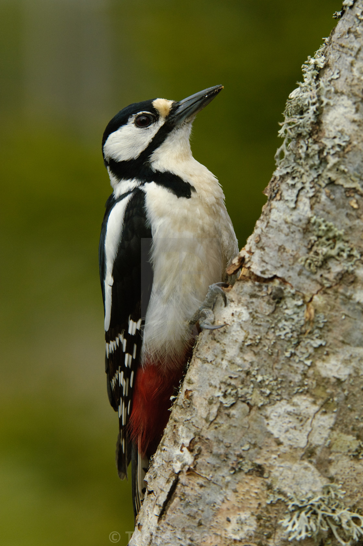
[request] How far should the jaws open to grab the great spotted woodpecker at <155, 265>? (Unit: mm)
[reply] 57
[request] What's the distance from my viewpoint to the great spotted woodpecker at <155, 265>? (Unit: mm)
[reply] 285
